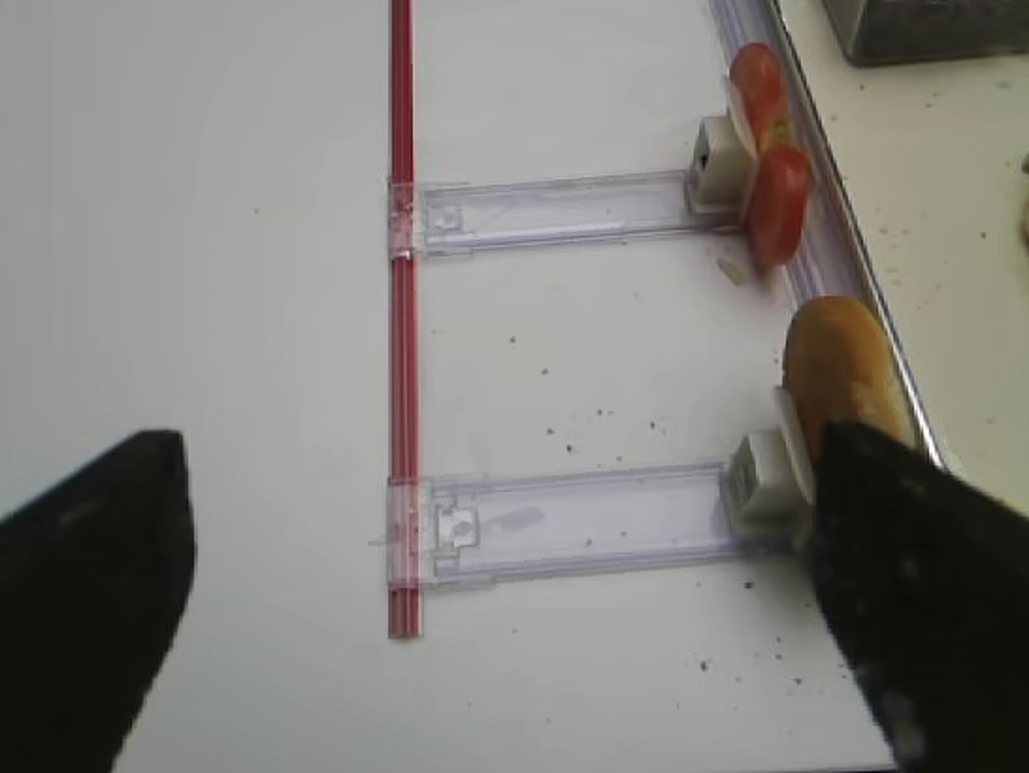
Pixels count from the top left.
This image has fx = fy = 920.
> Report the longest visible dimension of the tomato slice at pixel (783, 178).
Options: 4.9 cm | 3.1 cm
4.9 cm
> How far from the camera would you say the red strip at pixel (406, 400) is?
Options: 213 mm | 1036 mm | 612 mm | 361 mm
361 mm
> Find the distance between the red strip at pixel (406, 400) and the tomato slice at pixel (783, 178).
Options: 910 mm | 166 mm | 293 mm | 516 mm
166 mm
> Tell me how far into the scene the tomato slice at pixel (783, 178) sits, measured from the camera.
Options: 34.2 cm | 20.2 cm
34.2 cm
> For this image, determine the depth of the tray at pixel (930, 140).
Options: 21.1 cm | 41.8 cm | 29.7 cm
41.8 cm
